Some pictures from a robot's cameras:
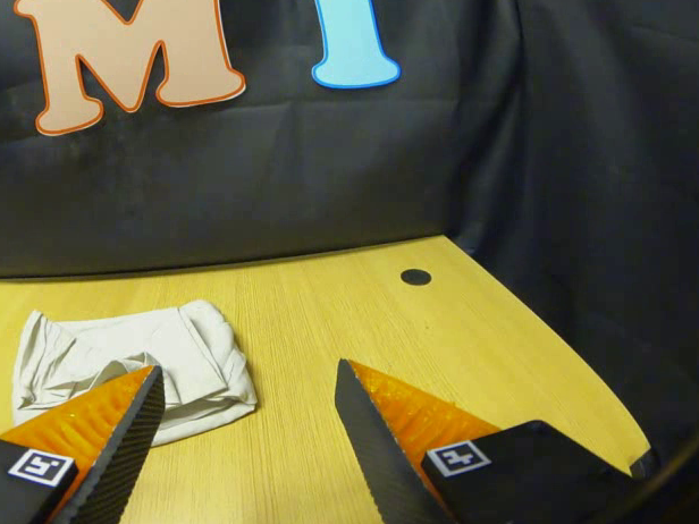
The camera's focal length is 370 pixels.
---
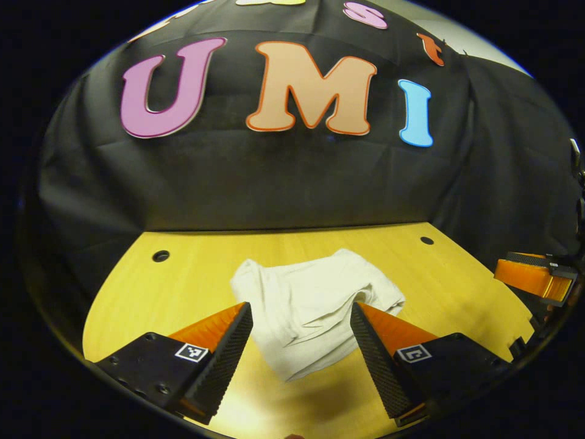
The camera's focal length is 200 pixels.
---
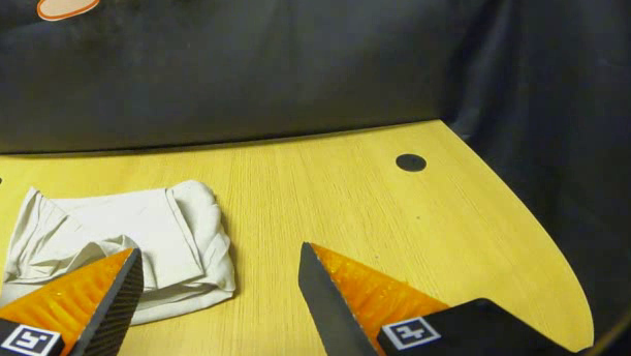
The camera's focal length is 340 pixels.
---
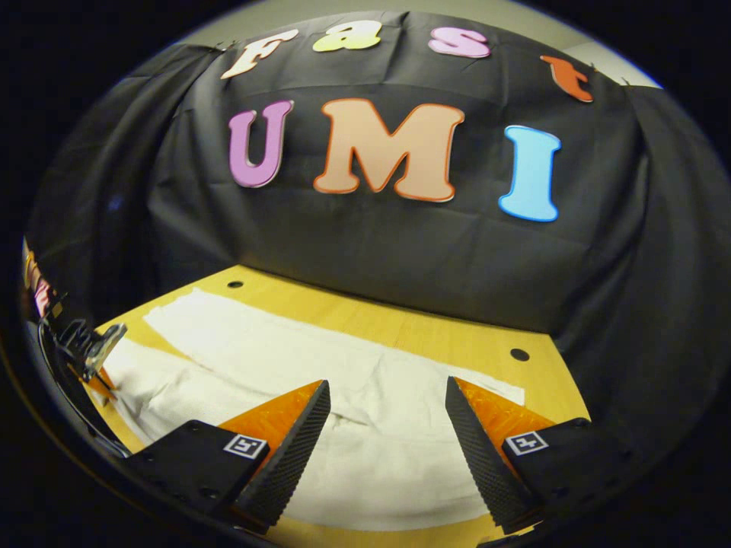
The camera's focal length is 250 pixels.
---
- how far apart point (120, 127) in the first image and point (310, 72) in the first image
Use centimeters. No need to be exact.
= 33
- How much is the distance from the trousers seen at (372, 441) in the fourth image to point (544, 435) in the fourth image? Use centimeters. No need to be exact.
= 30
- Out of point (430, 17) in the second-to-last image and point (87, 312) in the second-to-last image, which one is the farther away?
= point (430, 17) in the second-to-last image
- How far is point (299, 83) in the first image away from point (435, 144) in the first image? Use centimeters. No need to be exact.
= 28
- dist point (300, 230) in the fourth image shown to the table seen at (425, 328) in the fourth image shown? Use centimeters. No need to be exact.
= 45
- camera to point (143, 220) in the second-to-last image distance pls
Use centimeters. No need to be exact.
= 35
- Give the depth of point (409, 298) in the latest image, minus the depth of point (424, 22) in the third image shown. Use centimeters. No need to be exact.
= 12
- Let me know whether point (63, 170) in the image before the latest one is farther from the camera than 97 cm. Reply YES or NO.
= NO
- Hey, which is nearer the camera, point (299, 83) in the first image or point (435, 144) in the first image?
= point (299, 83) in the first image
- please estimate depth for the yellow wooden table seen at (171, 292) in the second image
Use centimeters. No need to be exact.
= 31
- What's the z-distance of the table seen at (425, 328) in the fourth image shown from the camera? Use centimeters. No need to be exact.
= 57
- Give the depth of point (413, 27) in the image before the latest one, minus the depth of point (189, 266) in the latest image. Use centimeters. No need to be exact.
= -22
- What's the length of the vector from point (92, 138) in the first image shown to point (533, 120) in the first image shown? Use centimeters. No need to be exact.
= 86
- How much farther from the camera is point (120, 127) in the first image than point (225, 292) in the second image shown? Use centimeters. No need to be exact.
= 12
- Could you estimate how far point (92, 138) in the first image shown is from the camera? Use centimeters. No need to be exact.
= 44
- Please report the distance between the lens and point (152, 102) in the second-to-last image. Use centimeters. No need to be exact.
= 52
